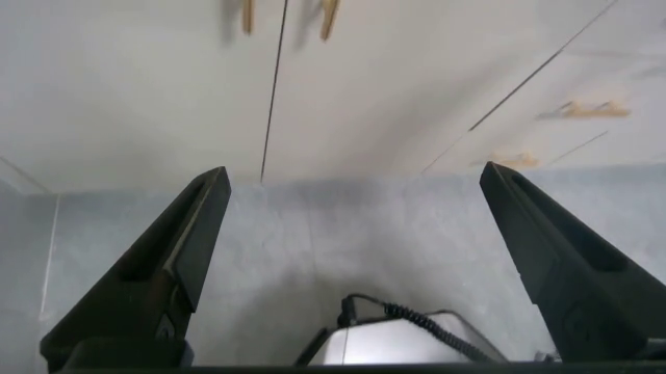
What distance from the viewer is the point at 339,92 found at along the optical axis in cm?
50.6

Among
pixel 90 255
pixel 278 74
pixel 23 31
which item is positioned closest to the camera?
pixel 23 31

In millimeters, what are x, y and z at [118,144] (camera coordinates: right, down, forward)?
(-322, -69, 510)

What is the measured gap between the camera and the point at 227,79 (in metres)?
0.43

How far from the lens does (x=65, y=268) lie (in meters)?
0.68

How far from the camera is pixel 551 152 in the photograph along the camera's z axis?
924 mm

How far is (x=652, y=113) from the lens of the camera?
0.81m

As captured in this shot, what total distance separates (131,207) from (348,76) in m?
0.58

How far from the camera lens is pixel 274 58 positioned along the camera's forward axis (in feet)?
1.35

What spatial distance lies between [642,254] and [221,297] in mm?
1354

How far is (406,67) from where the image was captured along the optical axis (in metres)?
0.48

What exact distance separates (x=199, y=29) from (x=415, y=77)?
1.006ft

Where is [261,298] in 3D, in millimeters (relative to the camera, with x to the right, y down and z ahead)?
(-155, 241, 753)

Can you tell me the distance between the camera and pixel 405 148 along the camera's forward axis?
0.73 meters

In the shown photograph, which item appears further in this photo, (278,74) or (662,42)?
(662,42)

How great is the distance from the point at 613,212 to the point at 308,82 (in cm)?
124.4

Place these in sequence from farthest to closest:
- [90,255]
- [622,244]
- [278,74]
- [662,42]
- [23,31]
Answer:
[622,244] > [90,255] > [662,42] > [278,74] > [23,31]

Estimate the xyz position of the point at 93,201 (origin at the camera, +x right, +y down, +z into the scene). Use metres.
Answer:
(-0.518, 0.023, 0.732)

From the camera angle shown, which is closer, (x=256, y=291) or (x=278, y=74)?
(x=278, y=74)

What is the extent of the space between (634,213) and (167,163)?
149.2 cm

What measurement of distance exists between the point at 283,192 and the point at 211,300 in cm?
29.9

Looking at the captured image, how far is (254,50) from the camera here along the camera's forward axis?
394mm
